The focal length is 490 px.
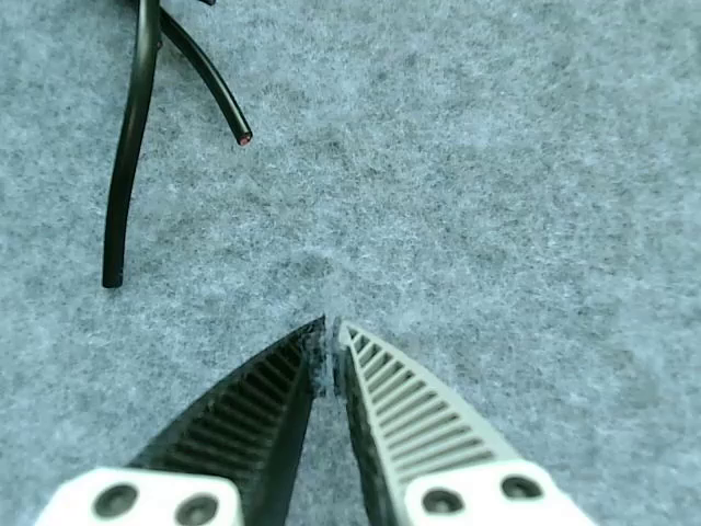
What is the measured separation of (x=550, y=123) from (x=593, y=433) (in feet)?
0.28

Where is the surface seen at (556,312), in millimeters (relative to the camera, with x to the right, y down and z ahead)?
(56, 13, 133)

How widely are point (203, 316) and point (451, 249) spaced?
0.07 meters

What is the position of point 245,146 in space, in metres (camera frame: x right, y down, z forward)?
(-0.030, -0.033, 0.140)

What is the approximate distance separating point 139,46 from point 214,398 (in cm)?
8.6

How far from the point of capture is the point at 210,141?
5.53 inches

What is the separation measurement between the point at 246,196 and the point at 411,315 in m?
0.06

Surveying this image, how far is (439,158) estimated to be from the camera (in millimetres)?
137

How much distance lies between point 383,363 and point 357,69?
8.3 centimetres

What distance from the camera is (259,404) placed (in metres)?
0.10

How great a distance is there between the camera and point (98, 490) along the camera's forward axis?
0.07 meters

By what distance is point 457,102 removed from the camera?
0.456 ft

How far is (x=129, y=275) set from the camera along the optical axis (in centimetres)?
13.8

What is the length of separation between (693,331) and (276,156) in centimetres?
12.2

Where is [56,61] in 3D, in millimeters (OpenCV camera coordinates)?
(-85, -59, 144)

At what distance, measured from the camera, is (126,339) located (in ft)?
0.45

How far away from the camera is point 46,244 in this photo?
0.14 meters

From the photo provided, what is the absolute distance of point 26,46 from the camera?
0.14 metres
